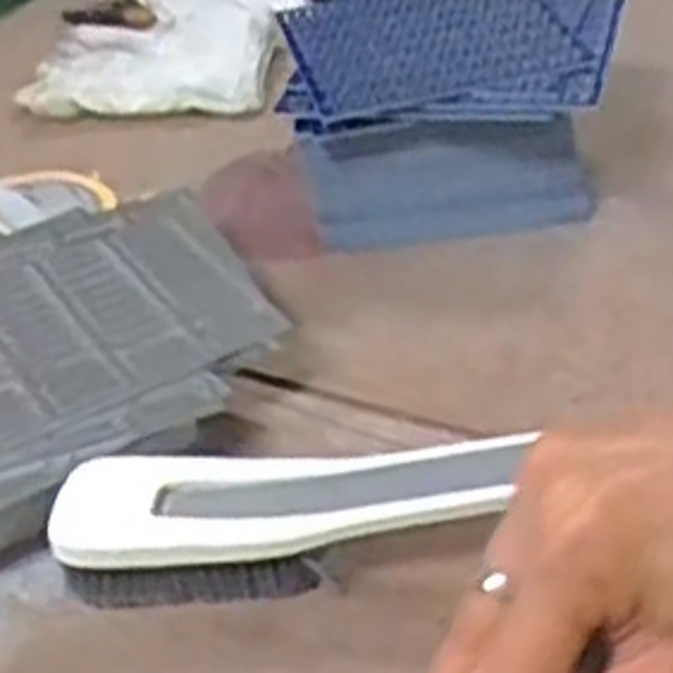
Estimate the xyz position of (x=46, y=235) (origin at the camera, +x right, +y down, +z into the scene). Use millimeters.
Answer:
(-131, -45, 679)

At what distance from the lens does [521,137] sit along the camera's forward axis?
0.647 meters

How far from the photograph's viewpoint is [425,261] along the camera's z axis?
2.157 ft

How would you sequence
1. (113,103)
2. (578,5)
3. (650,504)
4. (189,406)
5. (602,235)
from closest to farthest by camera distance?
(650,504)
(189,406)
(602,235)
(578,5)
(113,103)

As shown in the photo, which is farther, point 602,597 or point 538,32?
point 538,32

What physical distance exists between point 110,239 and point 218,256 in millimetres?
54

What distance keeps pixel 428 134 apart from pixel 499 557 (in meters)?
0.338

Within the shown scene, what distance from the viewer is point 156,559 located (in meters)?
0.494

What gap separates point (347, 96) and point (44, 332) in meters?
0.178

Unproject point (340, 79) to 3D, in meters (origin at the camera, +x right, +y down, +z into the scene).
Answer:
(0.002, -0.119, 0.683)

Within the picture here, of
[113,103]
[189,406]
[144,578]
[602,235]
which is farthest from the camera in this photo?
[113,103]

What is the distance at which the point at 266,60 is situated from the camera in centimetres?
82.9

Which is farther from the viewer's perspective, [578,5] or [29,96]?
[29,96]

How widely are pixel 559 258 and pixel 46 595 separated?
0.870 ft

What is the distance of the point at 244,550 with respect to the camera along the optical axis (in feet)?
1.599

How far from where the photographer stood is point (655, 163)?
68.8 cm

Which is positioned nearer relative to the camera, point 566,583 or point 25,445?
point 566,583

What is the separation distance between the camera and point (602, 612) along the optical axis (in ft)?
1.062

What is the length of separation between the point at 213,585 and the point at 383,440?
0.336 ft

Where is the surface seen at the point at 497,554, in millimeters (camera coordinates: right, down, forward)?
(39, 54, 350)

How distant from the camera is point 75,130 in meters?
0.837

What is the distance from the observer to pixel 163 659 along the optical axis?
483 millimetres

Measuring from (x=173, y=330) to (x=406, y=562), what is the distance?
0.152 m
